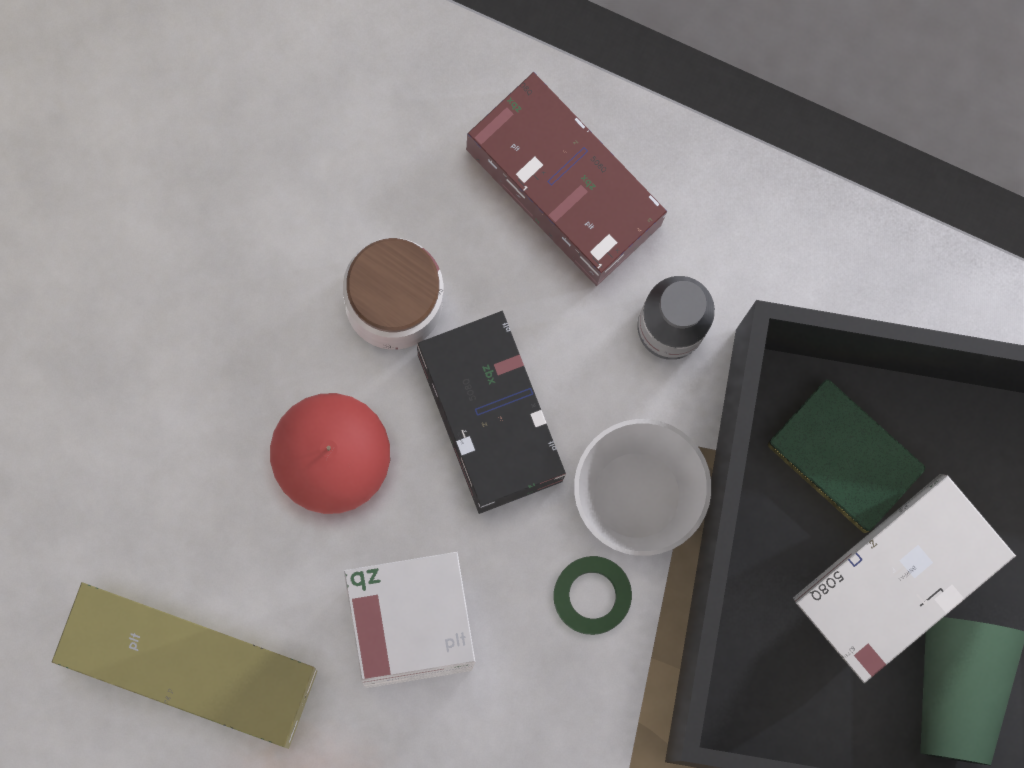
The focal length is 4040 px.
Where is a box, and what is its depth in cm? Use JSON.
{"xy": [410, 620], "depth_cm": 254.8}
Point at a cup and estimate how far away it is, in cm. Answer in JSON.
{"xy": [967, 688], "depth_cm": 268.4}
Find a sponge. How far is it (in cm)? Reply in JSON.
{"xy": [846, 456], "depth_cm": 273.4}
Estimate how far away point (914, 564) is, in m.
2.631
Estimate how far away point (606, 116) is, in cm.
278.4
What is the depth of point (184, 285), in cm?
276.6
